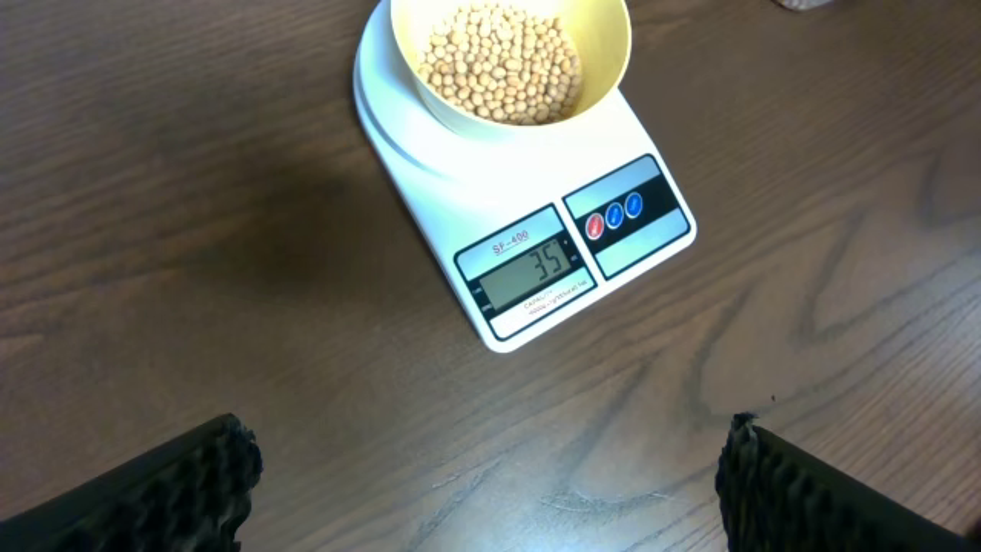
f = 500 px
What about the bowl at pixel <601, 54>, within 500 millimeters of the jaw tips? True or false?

true

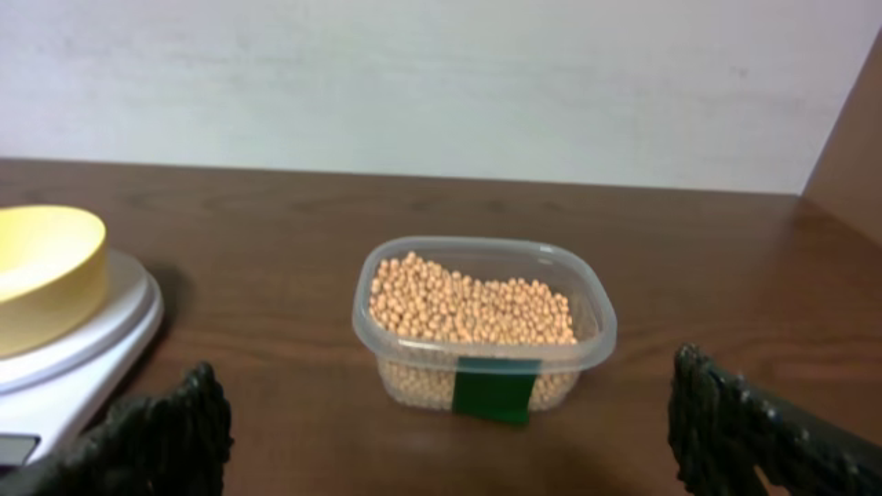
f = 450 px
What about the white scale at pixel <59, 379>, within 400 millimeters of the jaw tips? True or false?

true

